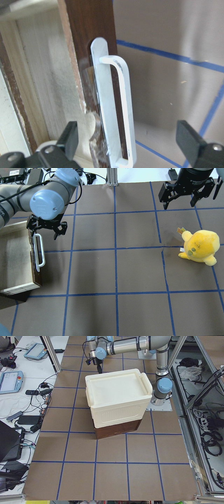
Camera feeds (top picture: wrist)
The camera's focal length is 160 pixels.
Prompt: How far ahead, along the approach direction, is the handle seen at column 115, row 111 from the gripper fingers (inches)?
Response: 1.5 inches

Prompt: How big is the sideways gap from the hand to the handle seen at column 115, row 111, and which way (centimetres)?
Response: Left 1.1 centimetres

